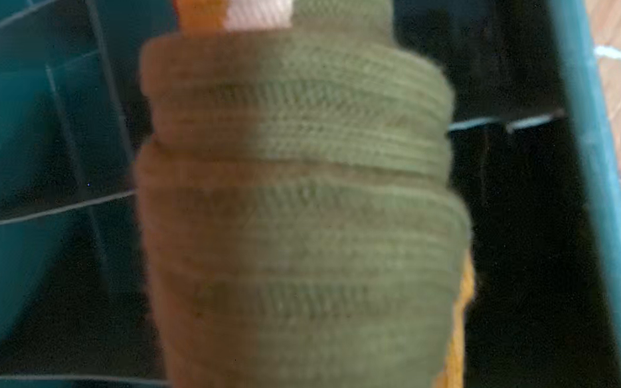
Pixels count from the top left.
Point (572, 26) lies at roughly 7.0 centimetres from the camera.
The actual distance between point (37, 97) and point (16, 88) is close to 1.1 centimetres.
The direct distance between point (614, 220) and point (42, 16) works out to 16.5 centimetres.
The distance from the camera to point (16, 88) is 21.1 centimetres.
Weighing point (37, 97) against point (42, 16) for camera distance, the nearer is point (42, 16).
